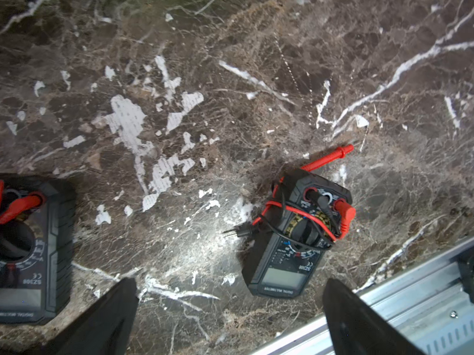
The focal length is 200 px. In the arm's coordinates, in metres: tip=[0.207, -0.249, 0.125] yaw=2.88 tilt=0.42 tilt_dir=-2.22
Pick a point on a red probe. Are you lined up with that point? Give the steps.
Red probe: at (329, 157)
Where the gripper would land: (210, 219)
Offset right in the image ≈ 0.121 m
Offset up in the image ≈ 0.060 m
Image right, in the arm's axes = (cos(yaw), sin(yaw)) = (cos(2.88), sin(2.88)) = (-0.966, 0.259)
Image up, in the arm's axes = (-sin(yaw), cos(yaw)) = (-0.259, -0.966)
Move = offset right * image right + offset up * image up = 0.121 * (-0.966, 0.259) + 0.060 * (-0.259, -0.966) = (-0.132, -0.027) m
Goal = tip + move = (0.207, -0.249) + (-0.132, -0.027) = (0.075, -0.276) m
Length of the move = sqrt((-0.132)^2 + (-0.027)^2) = 0.135 m
Lined up (within 0.02 m)? 0.135 >= 0.02, so no
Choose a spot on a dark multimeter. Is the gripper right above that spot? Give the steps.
Dark multimeter: at (295, 240)
Where the gripper would land: (210, 219)
Offset right in the image ≈ 0.070 m
Offset up in the image ≈ -0.008 m
Image right, in the arm's axes = (cos(yaw), sin(yaw)) = (cos(2.88), sin(2.88)) = (-0.966, 0.259)
Image up, in the arm's axes = (-sin(yaw), cos(yaw)) = (-0.259, -0.966)
Move = offset right * image right + offset up * image up = 0.070 * (-0.966, 0.259) + (-0.008) * (-0.259, -0.966) = (-0.066, 0.026) m
Goal = tip + move = (0.207, -0.249) + (-0.066, 0.026) = (0.141, -0.223) m
Length of the move = sqrt((-0.066)^2 + 0.026^2) = 0.071 m
Lined up (within 0.02 m)? 0.071 >= 0.02, so no
